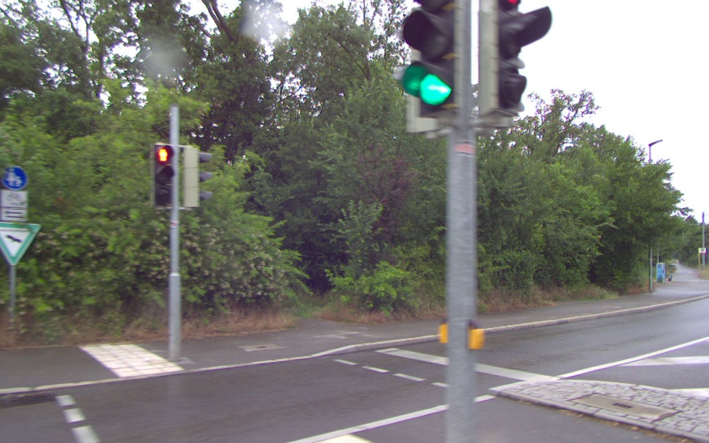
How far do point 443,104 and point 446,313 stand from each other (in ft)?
4.28

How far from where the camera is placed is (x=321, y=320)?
1220 cm

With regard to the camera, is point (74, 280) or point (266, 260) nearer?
point (74, 280)

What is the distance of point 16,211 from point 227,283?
437 centimetres

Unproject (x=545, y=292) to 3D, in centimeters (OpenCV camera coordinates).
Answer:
(843, 305, 2307)

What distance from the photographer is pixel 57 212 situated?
9.62 meters

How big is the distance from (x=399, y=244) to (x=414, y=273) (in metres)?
1.01

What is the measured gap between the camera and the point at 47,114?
63.0 ft

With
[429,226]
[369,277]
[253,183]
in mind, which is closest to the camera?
[369,277]

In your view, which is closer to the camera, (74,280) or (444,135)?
(444,135)

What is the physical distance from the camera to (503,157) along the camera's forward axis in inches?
622

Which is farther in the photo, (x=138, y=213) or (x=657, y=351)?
(x=138, y=213)

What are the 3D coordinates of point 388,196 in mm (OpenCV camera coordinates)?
(903, -652, 13862)

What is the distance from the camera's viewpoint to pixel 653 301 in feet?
64.9

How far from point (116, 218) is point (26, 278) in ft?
6.34

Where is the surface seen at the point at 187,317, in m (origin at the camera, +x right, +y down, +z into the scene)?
(-3.59, 1.96, 10.38)

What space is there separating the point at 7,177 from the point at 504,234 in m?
15.0

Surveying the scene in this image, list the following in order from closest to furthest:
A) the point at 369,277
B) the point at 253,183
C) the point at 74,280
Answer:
the point at 74,280 < the point at 369,277 < the point at 253,183

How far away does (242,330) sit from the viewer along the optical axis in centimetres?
1070

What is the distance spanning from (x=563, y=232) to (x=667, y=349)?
47.0 feet

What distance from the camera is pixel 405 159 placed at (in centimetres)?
1403

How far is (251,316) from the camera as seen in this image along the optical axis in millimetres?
11390

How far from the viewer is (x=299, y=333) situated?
9.78 meters
